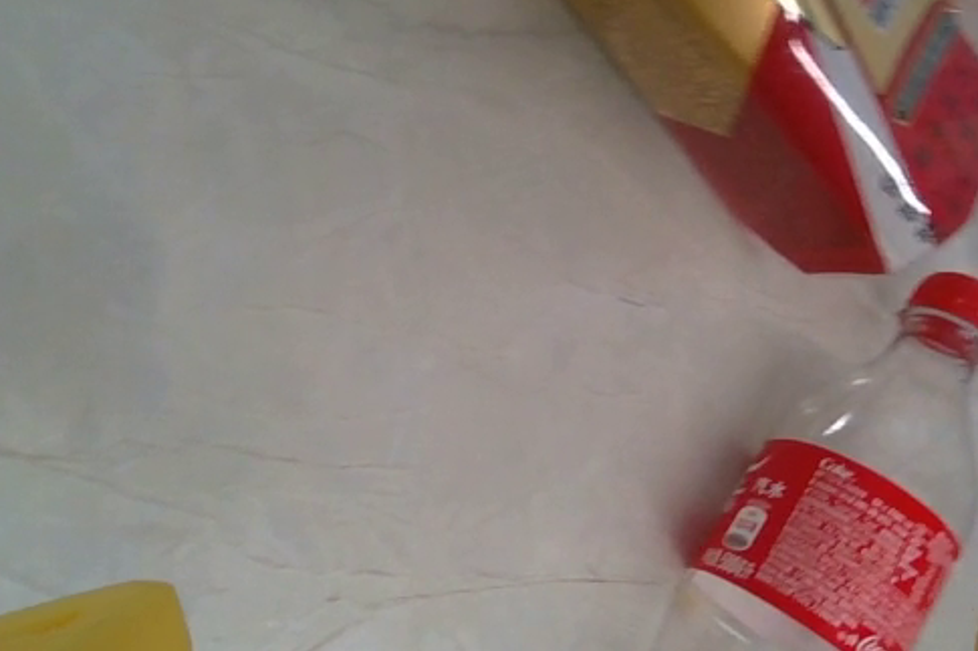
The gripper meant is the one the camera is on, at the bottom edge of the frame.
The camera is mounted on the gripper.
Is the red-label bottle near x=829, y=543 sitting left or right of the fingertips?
Easy: right.
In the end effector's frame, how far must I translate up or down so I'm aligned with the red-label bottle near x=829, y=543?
It's 0.064 m down.
